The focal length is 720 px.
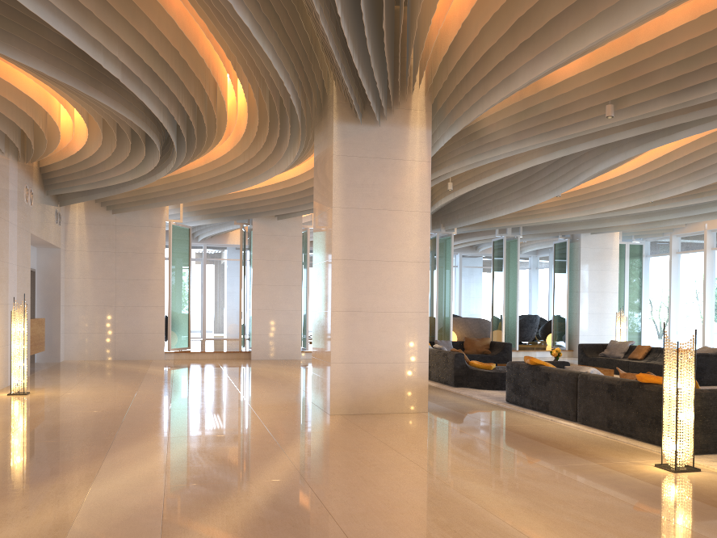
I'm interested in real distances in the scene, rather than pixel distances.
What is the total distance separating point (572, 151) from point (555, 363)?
9.75ft

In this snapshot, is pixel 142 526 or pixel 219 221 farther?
pixel 219 221

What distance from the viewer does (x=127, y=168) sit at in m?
12.5

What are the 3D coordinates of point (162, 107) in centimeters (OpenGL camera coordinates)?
(-237, 195, -889)

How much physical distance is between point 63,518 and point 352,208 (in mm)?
5294

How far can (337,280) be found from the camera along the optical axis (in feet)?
28.4

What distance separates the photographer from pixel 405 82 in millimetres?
8986

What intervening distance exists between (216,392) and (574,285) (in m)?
12.8

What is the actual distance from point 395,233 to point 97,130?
5955 mm

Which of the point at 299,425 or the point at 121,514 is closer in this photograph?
the point at 121,514

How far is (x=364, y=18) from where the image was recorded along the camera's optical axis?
19.5 ft

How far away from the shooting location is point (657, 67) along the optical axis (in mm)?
7359

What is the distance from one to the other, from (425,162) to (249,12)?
11.8ft

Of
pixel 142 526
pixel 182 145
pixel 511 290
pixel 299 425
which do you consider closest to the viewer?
pixel 142 526

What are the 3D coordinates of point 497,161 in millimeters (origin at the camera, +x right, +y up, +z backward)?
(2289, 1750, -11858)

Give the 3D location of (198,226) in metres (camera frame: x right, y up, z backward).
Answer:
(-4.92, 1.29, -22.27)

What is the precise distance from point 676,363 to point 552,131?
432 centimetres

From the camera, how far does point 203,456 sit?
605 centimetres

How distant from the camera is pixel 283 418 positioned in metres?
8.28

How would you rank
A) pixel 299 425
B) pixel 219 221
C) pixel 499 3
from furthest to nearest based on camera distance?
pixel 219 221 → pixel 299 425 → pixel 499 3

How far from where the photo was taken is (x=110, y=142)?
1201 cm

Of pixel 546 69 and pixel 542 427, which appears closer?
pixel 546 69

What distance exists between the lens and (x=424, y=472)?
5.52m
